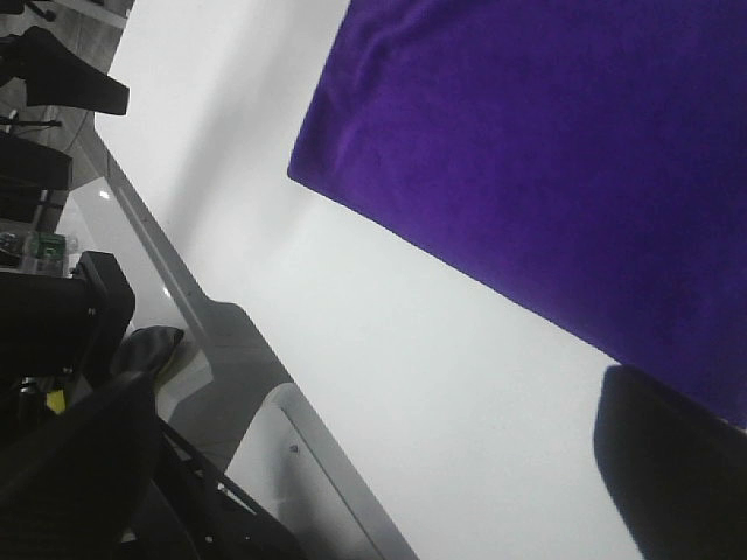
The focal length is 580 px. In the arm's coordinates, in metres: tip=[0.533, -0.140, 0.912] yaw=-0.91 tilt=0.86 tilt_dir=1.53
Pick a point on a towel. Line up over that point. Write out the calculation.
Towel: pixel (560, 152)
Going straight down, the gripper lands at: (623, 380)
Gap right in the image ≈ -0.020 m
Gap up in the image ≈ 0.101 m
Image right, in the arm's axes = (cos(yaw), sin(yaw)) = (cos(-0.91), sin(-0.91)) = (0.614, -0.790)
Image up, in the arm's axes = (-sin(yaw), cos(yaw)) = (0.790, 0.614)
Move = gap right × image right + gap up × image up = -0.020 × (0.614, -0.790) + 0.101 × (0.790, 0.614) = (0.068, 0.078) m
Goal = tip + move = (0.533, -0.140) + (0.068, 0.078) = (0.601, -0.062) m
Distance to move = √(0.068² + 0.078²) = 0.103 m
Lined up already (within 0.02 m)? 0.103 ≥ 0.02, so no
